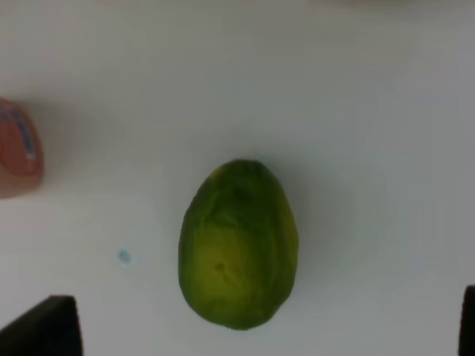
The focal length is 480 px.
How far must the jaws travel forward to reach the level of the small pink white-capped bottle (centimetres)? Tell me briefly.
14.2 centimeters along the approach axis.

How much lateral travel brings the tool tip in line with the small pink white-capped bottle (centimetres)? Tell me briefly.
12.0 centimeters left or so.

